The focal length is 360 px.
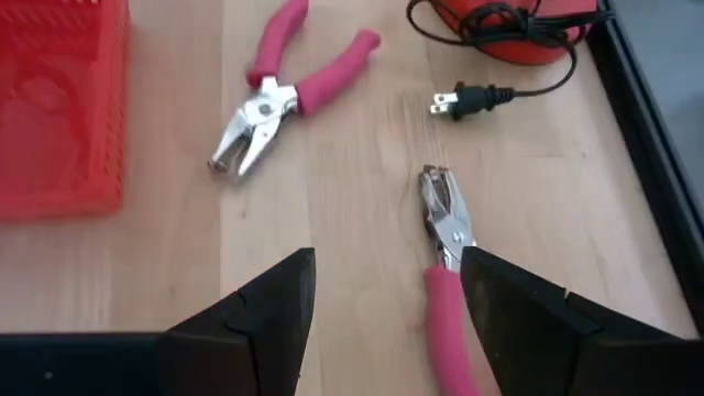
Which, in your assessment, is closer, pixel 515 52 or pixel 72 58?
pixel 72 58

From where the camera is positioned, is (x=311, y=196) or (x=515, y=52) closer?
(x=311, y=196)

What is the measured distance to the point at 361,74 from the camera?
239 millimetres

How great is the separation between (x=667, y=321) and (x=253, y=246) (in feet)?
0.87

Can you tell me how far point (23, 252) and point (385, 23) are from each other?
25.2 centimetres

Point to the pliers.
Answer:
(446, 287)

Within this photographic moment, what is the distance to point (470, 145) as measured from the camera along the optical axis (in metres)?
0.24

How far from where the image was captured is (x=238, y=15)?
0.23 m

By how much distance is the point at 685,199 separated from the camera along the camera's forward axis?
0.811 ft

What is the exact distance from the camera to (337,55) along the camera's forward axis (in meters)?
0.24

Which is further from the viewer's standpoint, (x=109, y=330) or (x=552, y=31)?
(x=552, y=31)

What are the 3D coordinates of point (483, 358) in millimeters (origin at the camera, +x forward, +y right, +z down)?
(193, 71, 87)

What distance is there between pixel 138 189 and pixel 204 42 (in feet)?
0.33

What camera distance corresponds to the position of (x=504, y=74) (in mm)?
270

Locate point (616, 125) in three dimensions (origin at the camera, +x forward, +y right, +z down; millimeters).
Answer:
(280, 210, -59)

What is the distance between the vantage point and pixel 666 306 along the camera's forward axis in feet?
0.77

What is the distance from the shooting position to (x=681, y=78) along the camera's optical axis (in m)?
1.75

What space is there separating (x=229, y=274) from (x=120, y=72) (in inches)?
4.92
